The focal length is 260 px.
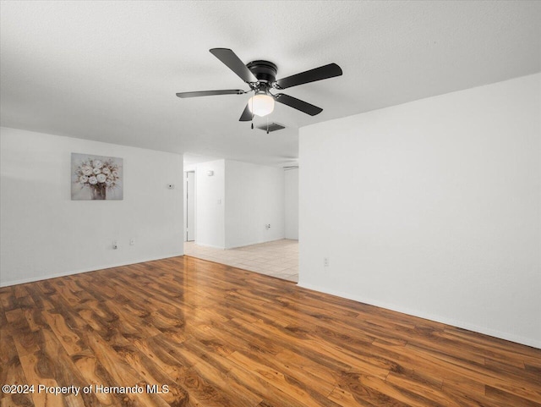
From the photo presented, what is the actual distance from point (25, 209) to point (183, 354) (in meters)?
3.88

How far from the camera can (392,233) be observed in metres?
3.03

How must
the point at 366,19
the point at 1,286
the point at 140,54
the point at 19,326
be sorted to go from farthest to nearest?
the point at 1,286 > the point at 19,326 > the point at 140,54 > the point at 366,19

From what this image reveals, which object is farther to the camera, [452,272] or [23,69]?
[452,272]

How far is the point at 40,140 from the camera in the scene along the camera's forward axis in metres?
4.19

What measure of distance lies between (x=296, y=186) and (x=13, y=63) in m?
7.22

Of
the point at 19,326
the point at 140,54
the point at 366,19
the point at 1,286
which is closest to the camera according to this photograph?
the point at 366,19

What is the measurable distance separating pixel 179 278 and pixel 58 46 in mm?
3357

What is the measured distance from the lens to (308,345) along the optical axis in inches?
88.7

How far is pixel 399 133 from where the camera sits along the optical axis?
2973 millimetres

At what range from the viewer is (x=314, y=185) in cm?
374

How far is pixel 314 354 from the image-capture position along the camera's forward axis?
212 cm

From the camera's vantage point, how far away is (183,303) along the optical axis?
3.19 m

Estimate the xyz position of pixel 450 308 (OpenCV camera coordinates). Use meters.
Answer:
(1.86, 1.09, 2.65)

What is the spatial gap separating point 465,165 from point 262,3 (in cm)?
242

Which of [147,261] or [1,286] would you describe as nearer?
[1,286]

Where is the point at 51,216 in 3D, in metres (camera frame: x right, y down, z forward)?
(-3.68, 0.21, 4.30)

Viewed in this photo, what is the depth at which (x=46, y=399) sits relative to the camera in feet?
5.34

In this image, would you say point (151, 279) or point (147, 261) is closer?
point (151, 279)

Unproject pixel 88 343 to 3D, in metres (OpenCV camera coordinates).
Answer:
(-1.62, 1.24, 2.28)

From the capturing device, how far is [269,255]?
20.3 ft

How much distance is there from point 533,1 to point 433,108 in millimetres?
1355

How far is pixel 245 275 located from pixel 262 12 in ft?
12.4
